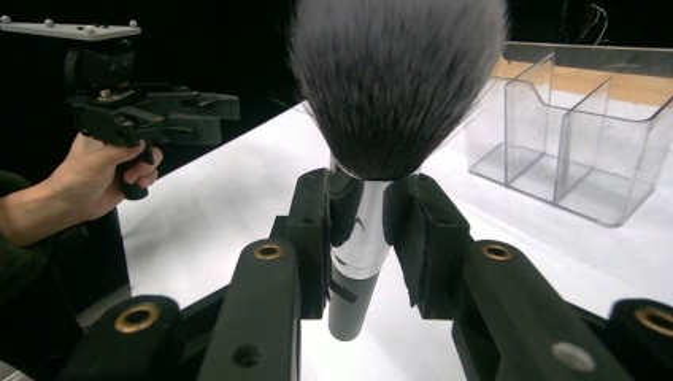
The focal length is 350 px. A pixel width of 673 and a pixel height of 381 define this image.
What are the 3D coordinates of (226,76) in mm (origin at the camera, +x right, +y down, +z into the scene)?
(-337, -348, 1058)

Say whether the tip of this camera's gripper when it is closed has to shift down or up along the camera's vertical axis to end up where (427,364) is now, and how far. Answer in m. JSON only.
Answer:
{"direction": "down", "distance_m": 0.099}

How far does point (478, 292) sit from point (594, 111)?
24.5cm

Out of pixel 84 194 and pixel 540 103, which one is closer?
pixel 540 103

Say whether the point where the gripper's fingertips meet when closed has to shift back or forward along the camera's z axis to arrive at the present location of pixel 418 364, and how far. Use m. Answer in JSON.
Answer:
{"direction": "forward", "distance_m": 0.096}

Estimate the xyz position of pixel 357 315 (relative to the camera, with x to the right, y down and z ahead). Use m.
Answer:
(0.010, 0.055, 0.151)

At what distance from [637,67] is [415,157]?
244 mm

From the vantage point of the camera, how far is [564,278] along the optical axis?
223 millimetres

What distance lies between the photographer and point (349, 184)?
7.9 cm

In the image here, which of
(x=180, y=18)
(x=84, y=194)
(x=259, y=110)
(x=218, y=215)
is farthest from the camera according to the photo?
(x=259, y=110)

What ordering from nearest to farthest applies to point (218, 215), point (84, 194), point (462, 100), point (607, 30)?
point (462, 100) → point (84, 194) → point (218, 215) → point (607, 30)

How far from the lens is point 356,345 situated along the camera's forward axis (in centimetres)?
22.9

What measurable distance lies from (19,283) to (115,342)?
1.210 ft

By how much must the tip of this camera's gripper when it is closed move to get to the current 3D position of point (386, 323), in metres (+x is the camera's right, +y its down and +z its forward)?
(0.026, 0.084, 0.123)

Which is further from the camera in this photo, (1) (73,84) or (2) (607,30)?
(2) (607,30)

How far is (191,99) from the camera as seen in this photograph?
337 millimetres

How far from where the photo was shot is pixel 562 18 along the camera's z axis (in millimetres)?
1312

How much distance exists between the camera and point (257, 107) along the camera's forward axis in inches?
45.64

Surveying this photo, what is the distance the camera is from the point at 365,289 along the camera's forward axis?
0.415ft

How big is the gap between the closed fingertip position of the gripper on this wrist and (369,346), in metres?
0.15

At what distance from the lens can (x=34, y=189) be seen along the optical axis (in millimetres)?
309

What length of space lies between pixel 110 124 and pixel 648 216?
15.93 inches

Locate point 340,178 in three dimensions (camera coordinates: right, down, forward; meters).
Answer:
(0.001, -0.003, 0.081)

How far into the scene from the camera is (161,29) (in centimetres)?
91.2

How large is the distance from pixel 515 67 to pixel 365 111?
27.4cm

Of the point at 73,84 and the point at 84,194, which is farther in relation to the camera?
the point at 84,194

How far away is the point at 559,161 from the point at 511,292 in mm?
226
